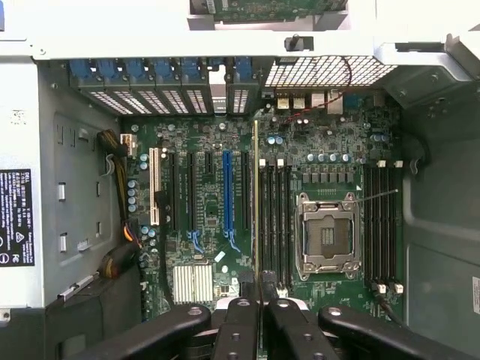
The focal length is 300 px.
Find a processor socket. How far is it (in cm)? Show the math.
Pixel: (327, 229)
Edges: (328, 201), (328, 272)
Size in the image = 272 - 201 = 71 px
True size ≈ 8.3 cm
Distance from the camera = focal length * true size / size in the image = 300 * 8.3 / 71 = 35.1 cm
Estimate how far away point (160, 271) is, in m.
0.343
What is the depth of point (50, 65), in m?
0.209
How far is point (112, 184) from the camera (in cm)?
32.1
